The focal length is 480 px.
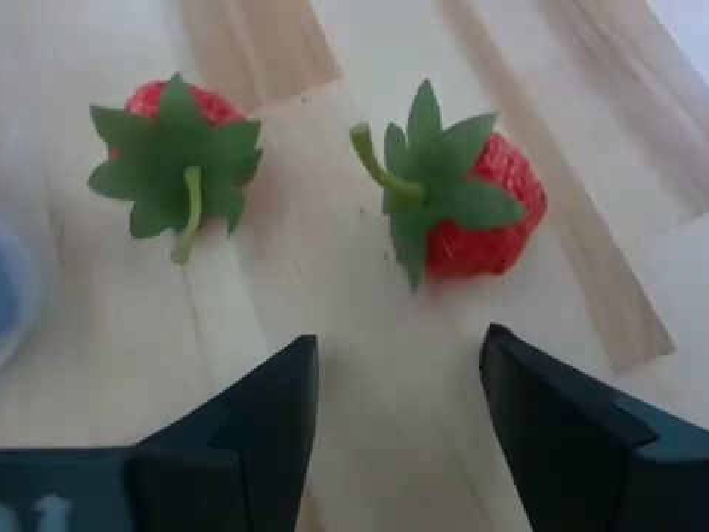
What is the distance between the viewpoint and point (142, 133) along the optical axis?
0.10m

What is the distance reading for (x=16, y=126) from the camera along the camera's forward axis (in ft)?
0.46

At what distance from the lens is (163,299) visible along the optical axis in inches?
4.70

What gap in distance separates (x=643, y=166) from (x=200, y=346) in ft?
0.38

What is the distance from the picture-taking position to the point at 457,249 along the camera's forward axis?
0.10 m

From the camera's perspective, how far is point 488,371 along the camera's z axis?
102mm

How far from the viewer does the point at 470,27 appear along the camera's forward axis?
13.4 centimetres

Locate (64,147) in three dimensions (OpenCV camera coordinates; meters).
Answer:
(-0.083, -0.034, 0.136)

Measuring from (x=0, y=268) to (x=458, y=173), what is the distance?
0.11m

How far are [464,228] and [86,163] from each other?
107 millimetres

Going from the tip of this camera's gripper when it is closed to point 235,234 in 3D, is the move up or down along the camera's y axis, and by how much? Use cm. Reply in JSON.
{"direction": "up", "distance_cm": 2.8}

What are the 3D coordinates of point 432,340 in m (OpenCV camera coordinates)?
(0.018, 0.017, 0.110)

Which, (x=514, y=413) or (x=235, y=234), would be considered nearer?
(x=514, y=413)

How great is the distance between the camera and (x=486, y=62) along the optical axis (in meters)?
0.13

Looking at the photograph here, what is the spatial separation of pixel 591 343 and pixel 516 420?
3.2 cm

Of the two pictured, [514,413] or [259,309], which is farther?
[259,309]

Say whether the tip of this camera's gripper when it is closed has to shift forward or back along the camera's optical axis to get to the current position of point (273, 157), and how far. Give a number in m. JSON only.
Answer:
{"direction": "forward", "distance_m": 0.019}

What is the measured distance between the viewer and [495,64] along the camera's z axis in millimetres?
130

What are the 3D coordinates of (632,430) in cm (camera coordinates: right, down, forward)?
(3.6, 2.1, 6.2)

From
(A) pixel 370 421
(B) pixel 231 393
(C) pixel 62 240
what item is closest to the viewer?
(B) pixel 231 393

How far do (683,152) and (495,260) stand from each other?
0.06m

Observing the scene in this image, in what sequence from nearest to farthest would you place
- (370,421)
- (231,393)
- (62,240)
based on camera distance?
1. (231,393)
2. (370,421)
3. (62,240)

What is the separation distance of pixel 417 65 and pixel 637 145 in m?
0.06

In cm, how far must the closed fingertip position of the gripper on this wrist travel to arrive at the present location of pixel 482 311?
2.2

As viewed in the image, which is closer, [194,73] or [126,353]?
[126,353]

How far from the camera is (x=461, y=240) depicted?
9.8cm

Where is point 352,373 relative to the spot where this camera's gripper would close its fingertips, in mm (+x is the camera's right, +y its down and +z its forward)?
(-10, 4, 0)
